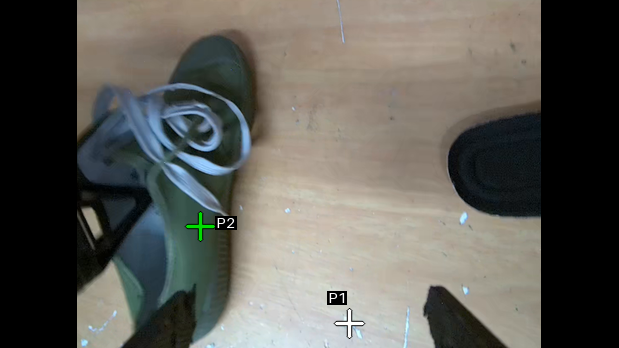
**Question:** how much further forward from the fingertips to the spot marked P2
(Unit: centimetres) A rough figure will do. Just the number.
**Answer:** 10

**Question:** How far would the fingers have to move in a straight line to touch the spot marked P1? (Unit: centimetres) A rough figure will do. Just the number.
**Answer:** 14

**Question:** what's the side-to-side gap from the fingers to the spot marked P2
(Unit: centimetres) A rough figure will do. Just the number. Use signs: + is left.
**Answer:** 8

